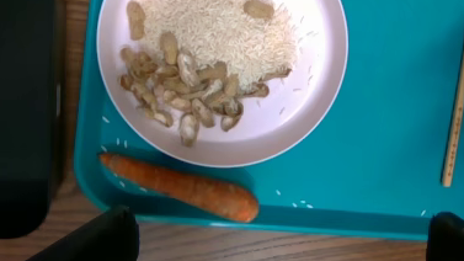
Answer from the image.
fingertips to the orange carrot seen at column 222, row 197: 219 mm
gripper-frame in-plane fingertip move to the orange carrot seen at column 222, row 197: left by 47 mm; down by 137 mm
